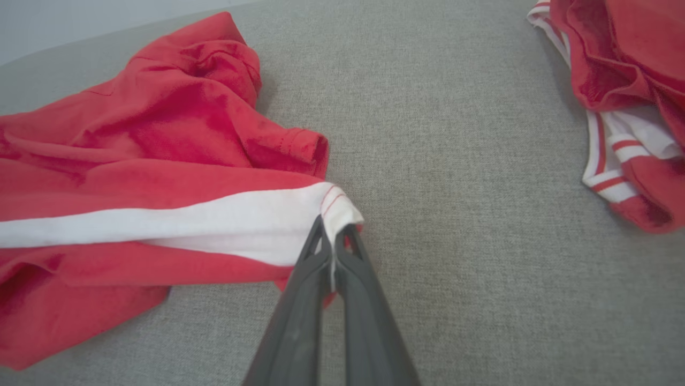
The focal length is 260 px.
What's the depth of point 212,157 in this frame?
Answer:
5.2 in
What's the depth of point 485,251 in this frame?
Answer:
4.5 in
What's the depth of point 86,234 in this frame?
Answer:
4.0 in
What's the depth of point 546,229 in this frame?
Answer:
4.5 in
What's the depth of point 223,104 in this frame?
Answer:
5.3 in
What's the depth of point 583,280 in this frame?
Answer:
4.2 in
